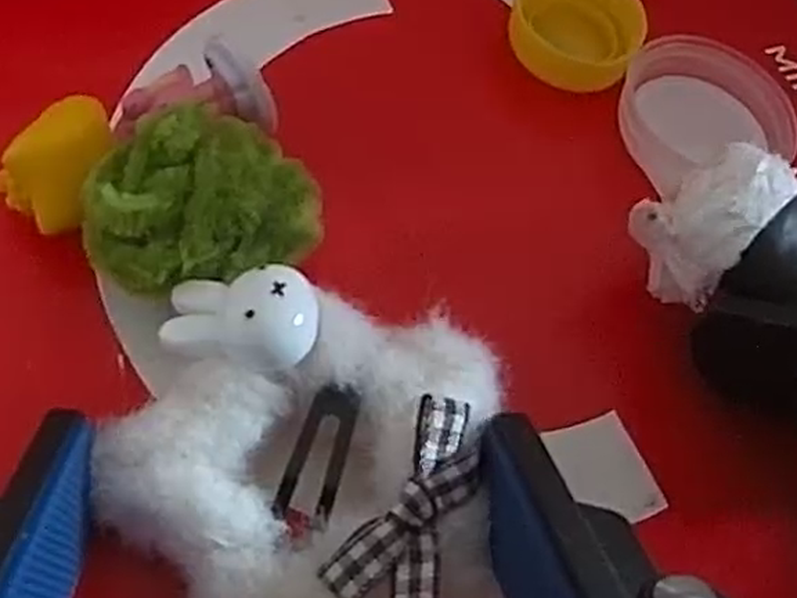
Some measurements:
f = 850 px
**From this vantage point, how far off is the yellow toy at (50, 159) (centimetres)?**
13.6 centimetres

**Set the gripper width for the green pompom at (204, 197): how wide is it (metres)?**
0.035 metres

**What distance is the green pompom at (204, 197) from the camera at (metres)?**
0.126 metres

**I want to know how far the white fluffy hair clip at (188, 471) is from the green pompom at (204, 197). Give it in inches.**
1.6 inches

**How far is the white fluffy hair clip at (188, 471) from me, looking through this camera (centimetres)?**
10.9 centimetres

